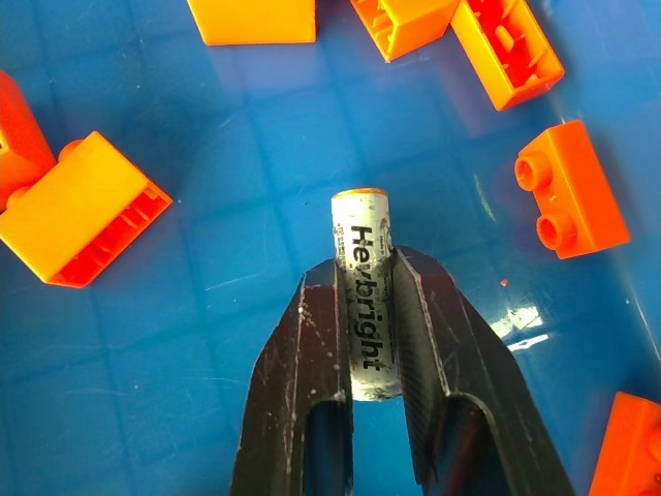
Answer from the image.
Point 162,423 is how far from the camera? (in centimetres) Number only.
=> 11.1
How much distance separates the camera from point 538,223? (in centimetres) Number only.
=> 11.4
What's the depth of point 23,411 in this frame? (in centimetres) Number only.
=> 10.9
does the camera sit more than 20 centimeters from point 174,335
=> No.
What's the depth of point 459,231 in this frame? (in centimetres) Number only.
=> 12.0
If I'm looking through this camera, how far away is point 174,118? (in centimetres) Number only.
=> 12.3
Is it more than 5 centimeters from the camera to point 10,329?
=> Yes.
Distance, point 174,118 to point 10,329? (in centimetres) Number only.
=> 7.5
